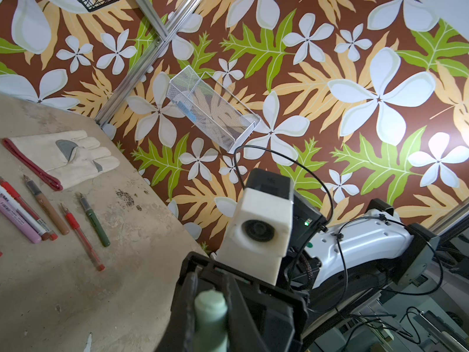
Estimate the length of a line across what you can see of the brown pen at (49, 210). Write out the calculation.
Actual span ≈ 12.4 cm
Opposite edges: (24, 175), (67, 234)
Span in the image = √((67 − 24)² + (234 − 175)²) = 73 px
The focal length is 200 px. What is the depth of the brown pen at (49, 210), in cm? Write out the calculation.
Distance from the camera = focal length × actual span ÷ span in the image = 200 × 12.4 ÷ 73 = 34.0 cm
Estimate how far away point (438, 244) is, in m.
0.322
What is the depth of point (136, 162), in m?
0.783
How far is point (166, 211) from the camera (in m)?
0.650
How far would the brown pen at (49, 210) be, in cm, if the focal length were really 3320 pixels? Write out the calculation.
Distance from the camera = focal length × actual span ÷ span in the image = 3320 × 12.4 ÷ 73 = 563.9 cm
